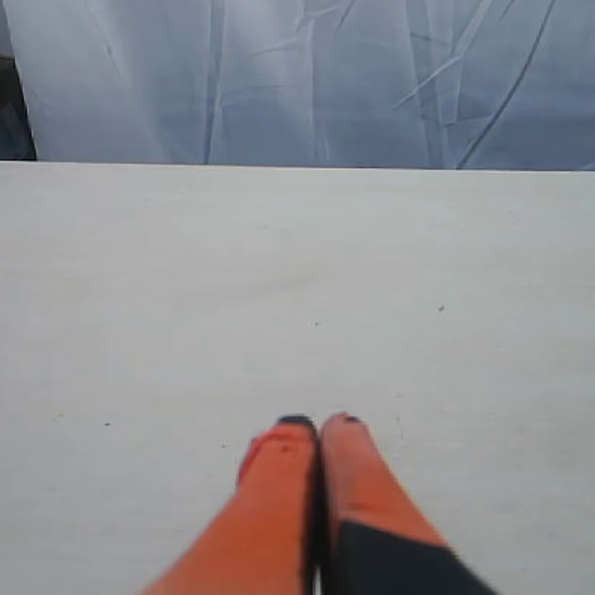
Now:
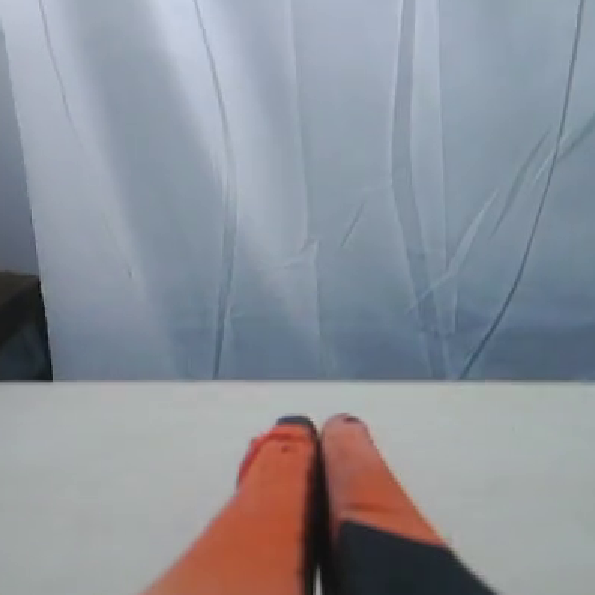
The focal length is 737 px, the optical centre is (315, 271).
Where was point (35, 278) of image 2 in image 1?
[10, 59]
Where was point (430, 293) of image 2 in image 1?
[433, 79]
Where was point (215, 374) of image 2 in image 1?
[205, 159]
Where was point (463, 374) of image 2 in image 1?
[462, 163]
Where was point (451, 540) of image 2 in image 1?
[442, 316]
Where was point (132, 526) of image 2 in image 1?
[125, 300]
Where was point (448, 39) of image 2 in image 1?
out of view
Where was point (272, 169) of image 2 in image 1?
out of view
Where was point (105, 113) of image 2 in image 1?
out of view
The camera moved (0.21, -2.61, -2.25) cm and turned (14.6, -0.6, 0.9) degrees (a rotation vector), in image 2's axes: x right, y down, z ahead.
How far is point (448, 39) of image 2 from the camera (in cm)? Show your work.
Same point in image 1: out of view, so can't triangulate
Depth ≈ 75.1 cm
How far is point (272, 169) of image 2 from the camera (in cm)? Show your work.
Same point in image 1: out of view, so can't triangulate
Depth ≈ 80.1 cm
